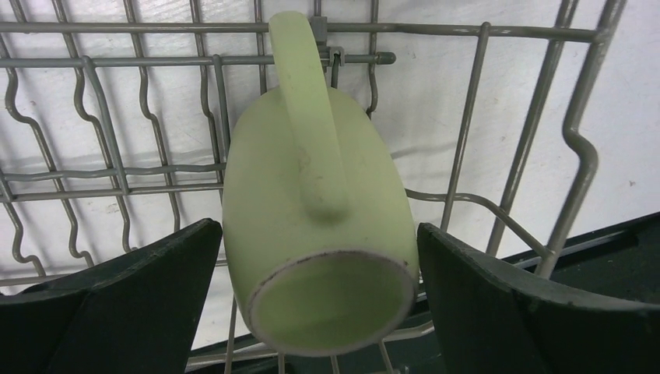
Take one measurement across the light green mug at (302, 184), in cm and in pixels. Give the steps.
True size: about 6.3 cm
Edges: (224, 197), (395, 169)
Apparent size = sqrt((395 - 224)^2 + (197 - 169)^2) = 173 px
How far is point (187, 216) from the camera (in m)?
0.208
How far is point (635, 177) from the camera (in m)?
0.251
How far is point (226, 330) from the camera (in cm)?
26.7
